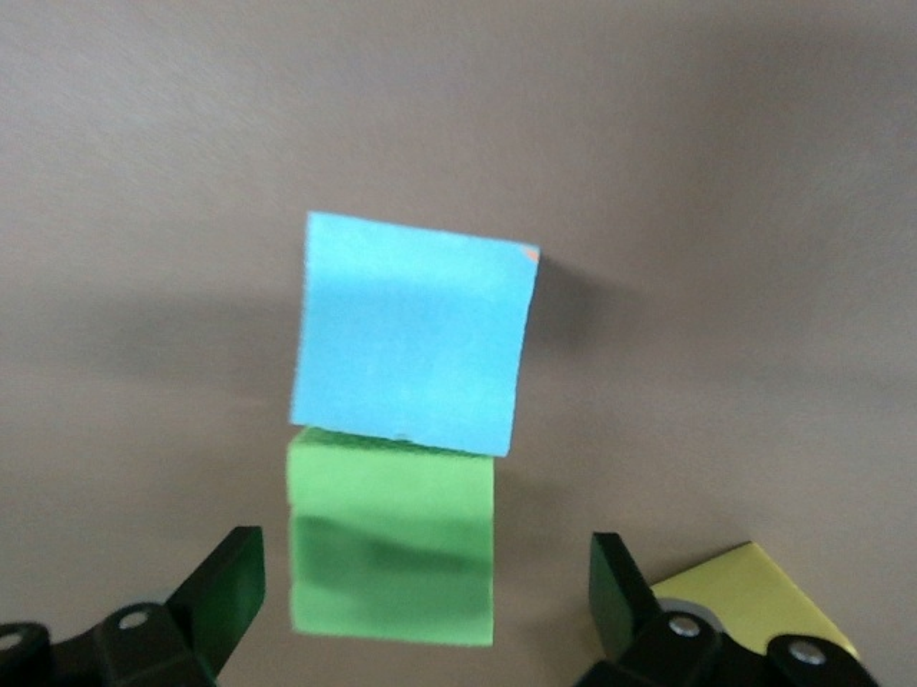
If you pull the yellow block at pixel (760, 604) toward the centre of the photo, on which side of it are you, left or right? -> Left
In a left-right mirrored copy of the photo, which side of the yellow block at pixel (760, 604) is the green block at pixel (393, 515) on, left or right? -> Right
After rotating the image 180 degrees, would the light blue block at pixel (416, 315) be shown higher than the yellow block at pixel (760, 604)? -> No
